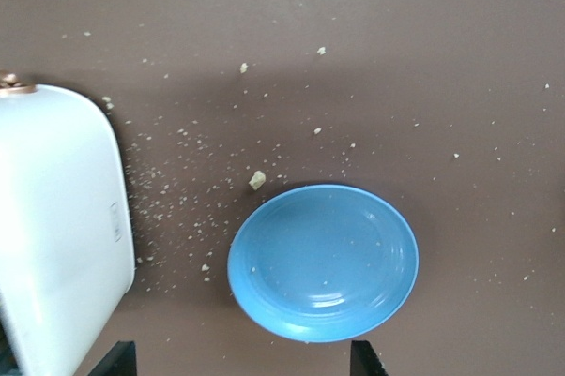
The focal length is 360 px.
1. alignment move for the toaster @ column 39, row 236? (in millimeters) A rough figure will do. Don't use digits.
One hundred thirty-six millimetres to the left / forty millimetres up.
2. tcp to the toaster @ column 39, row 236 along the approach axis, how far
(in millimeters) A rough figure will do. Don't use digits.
Seventy millimetres.
